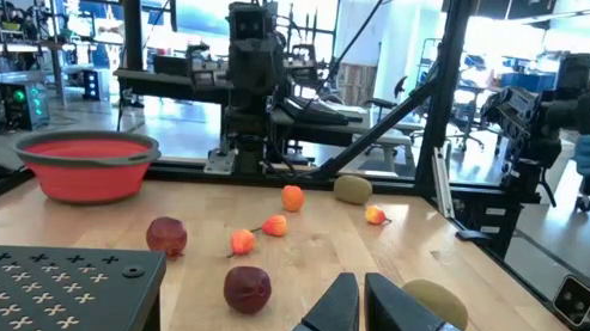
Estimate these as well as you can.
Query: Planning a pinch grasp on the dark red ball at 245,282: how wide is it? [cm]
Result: ~4.5 cm.
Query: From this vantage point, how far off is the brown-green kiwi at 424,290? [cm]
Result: ~37.6 cm.
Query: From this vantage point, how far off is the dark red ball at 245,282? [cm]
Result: ~36.9 cm.
